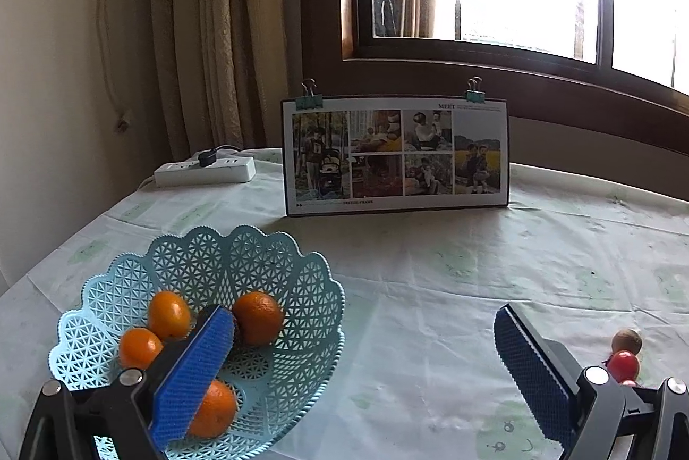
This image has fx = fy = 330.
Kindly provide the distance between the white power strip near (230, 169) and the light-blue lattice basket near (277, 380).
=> 15.1 inches
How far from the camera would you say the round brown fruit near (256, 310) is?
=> 8.3 inches
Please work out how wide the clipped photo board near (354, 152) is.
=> 5.5 inches
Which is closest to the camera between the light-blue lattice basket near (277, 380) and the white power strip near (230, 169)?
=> The light-blue lattice basket
